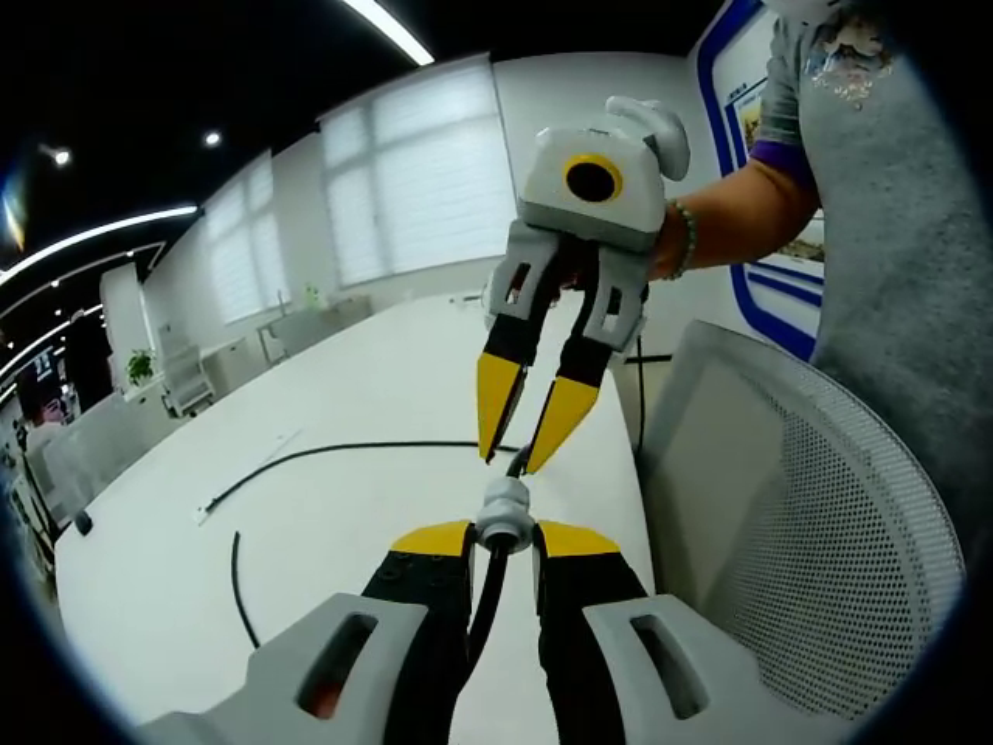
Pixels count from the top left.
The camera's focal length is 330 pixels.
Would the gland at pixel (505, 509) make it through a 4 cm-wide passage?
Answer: yep
